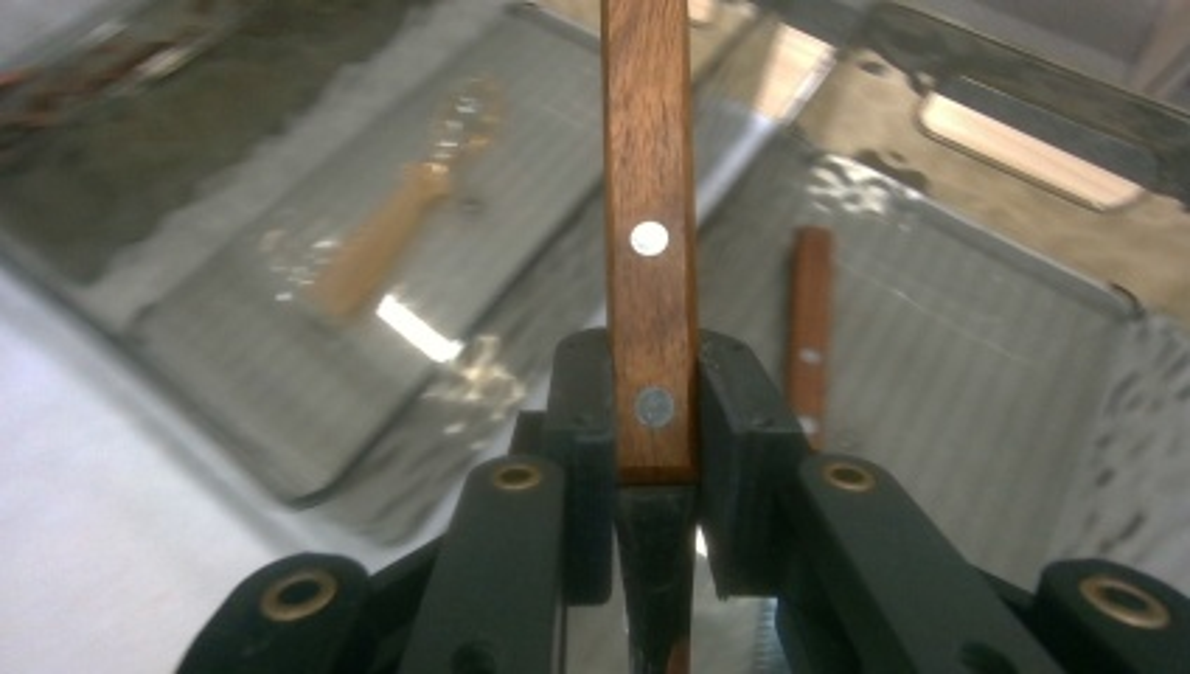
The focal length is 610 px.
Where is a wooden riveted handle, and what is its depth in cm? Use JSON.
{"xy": [349, 282], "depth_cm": 24.3}
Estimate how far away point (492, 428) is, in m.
0.226
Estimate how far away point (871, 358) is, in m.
0.245
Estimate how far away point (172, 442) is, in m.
0.223
